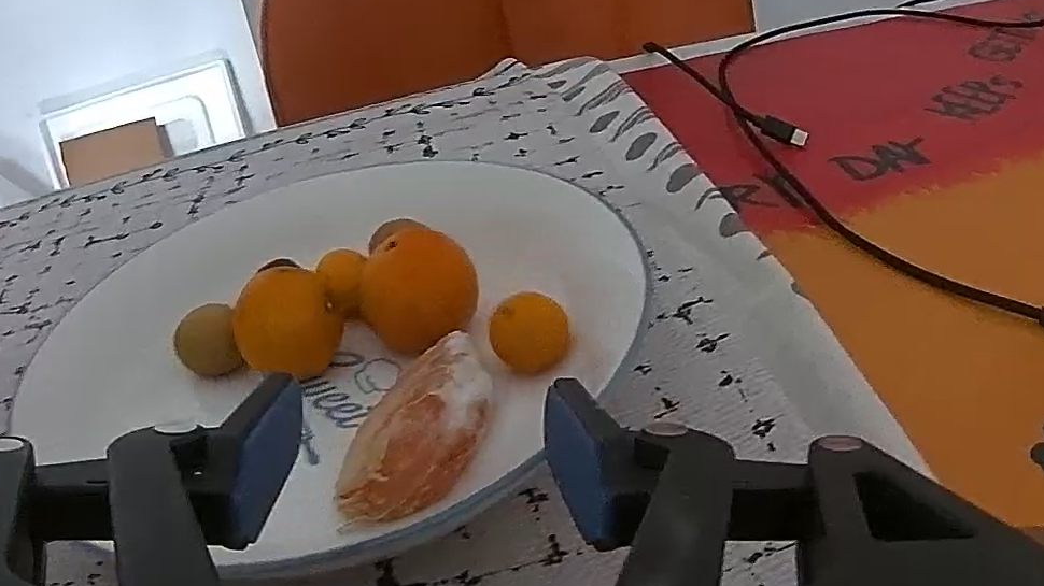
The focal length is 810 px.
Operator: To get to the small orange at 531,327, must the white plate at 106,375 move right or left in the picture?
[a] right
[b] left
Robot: [a]
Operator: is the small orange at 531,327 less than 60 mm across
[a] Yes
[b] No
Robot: [a]
